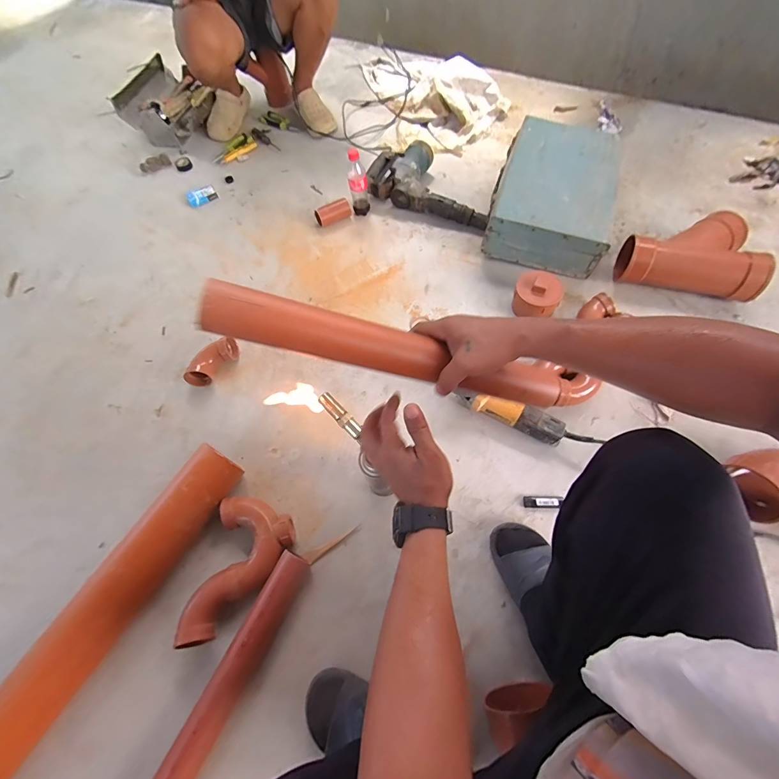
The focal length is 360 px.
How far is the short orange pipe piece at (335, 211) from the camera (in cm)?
116.1
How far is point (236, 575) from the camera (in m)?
0.65
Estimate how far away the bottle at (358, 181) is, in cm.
110.9
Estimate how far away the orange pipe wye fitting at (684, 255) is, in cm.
92.4
